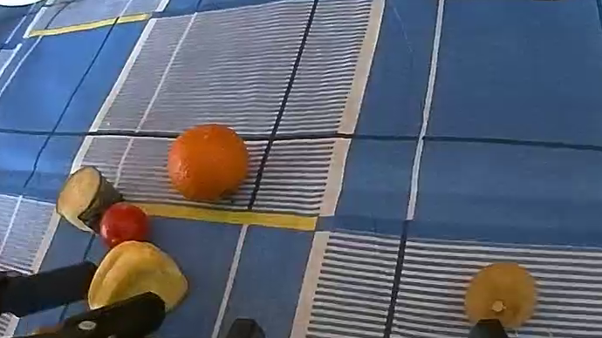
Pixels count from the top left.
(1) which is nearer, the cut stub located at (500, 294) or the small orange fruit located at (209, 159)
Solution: The cut stub.
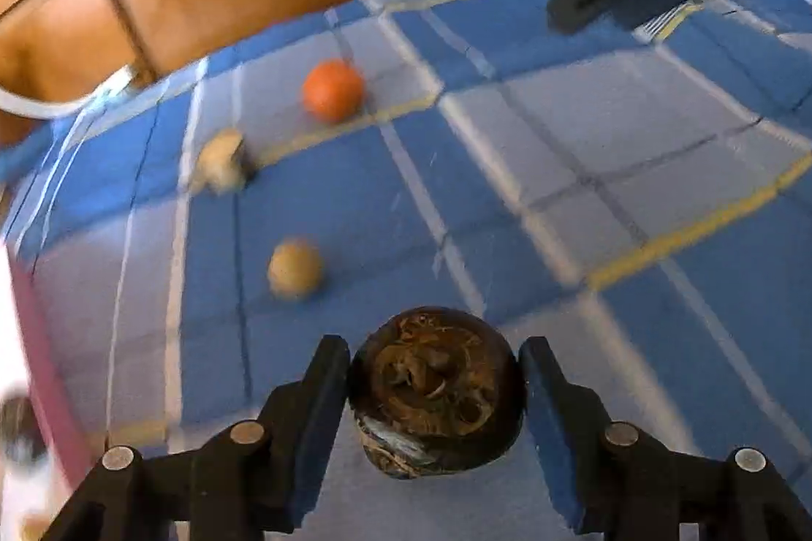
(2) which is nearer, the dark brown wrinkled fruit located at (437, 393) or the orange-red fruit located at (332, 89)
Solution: The dark brown wrinkled fruit.
